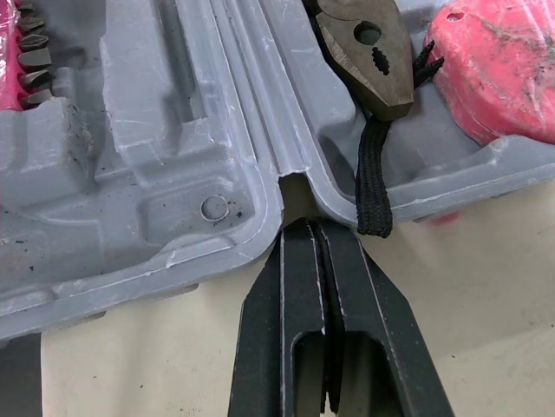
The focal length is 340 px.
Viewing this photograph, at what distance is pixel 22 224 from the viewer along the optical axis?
0.328 feet

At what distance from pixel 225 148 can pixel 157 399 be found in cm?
7.1

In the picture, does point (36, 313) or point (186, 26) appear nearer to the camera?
point (36, 313)

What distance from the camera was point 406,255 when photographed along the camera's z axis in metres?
0.098

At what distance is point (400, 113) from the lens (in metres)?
0.101

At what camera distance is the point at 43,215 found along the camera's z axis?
0.100 meters

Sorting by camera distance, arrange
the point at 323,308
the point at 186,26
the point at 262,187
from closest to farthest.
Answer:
1. the point at 323,308
2. the point at 262,187
3. the point at 186,26

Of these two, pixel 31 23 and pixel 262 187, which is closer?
pixel 262 187

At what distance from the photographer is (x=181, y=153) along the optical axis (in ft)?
0.328

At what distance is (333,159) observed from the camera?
0.094 meters

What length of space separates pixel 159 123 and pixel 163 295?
0.049 meters

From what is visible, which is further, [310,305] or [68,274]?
[68,274]

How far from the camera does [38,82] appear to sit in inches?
4.16

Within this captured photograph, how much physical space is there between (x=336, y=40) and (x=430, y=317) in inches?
3.39

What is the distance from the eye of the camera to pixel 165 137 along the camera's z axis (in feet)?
0.320

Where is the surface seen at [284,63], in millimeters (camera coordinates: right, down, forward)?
(1, -42, 100)

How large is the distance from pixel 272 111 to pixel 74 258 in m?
0.070

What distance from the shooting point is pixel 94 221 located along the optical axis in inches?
3.90

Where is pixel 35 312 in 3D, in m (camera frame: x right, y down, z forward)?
(-0.054, 0.023, 0.074)

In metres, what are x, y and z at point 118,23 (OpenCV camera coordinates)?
(-0.052, -0.059, 0.109)

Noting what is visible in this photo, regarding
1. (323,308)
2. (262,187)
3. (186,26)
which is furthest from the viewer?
(186,26)

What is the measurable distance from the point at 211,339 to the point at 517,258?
0.294ft

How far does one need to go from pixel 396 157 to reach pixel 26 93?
0.113 metres
